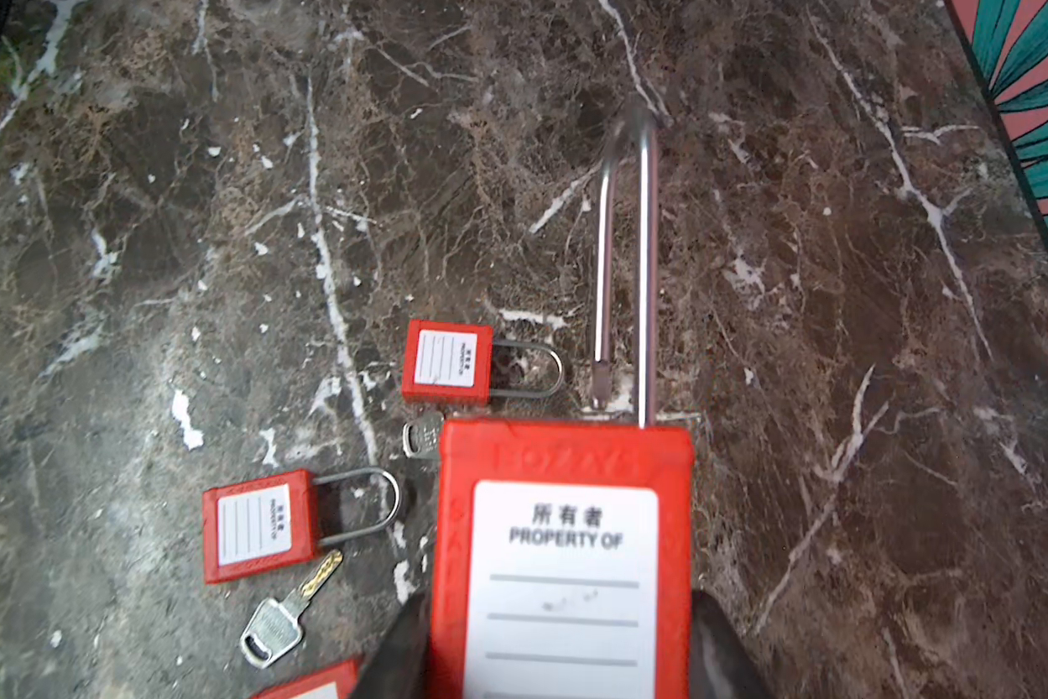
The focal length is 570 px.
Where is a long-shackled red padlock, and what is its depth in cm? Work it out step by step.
Location: (560, 617)
Opposite edges: (441, 434), (691, 443)
Apparent size = √((691 − 441)² + (443 − 434)²) = 250 px
True size ≈ 3.8 cm
Depth = focal length × true size ÷ apparent size = 570 × 3.8 ÷ 250 = 8.7 cm
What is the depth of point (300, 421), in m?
0.296
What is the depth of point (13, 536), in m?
0.259
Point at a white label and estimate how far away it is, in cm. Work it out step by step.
Location: (566, 544)
Opposite edges: (468, 598), (655, 607)
Apparent size = √((655 − 468)² + (607 − 598)²) = 187 px
True size ≈ 2.7 cm
Depth = focal length × true size ÷ apparent size = 570 × 2.7 ÷ 187 = 8.2 cm
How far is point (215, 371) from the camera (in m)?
0.298
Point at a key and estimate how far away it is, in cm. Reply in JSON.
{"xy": [275, 634], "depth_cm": 26.0}
